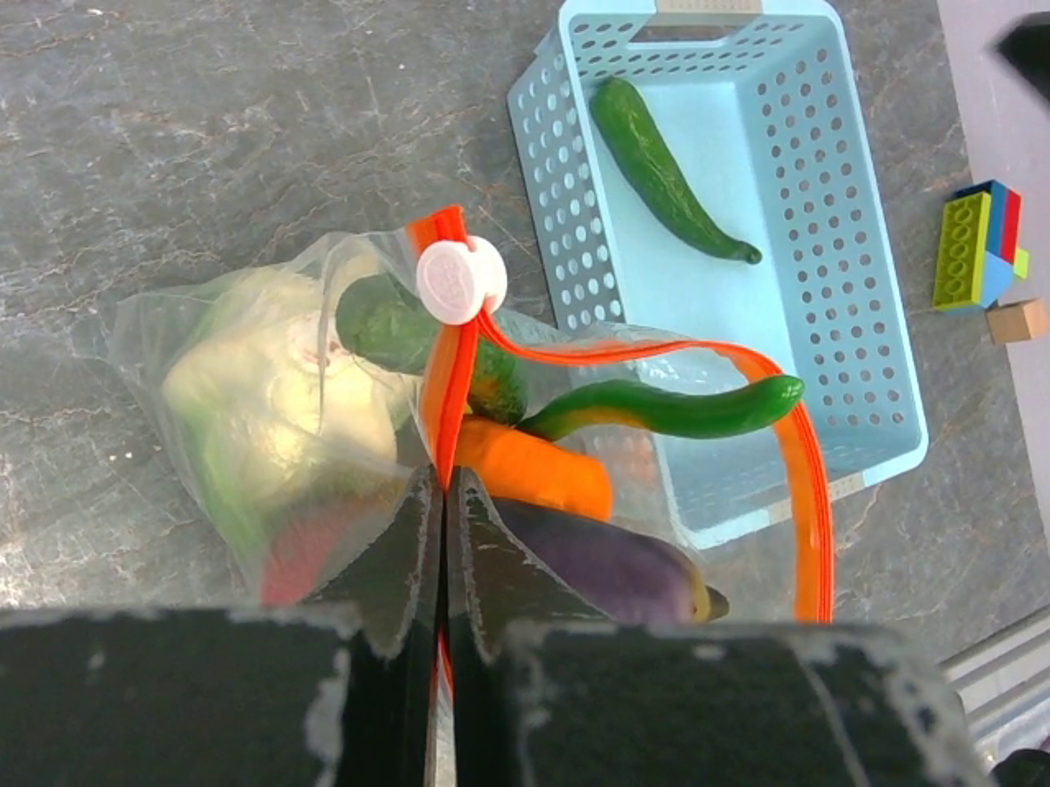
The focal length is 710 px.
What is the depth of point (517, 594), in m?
0.084
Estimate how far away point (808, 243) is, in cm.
48.5
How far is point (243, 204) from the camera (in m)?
0.373
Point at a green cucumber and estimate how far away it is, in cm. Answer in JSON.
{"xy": [620, 113], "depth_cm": 43.6}
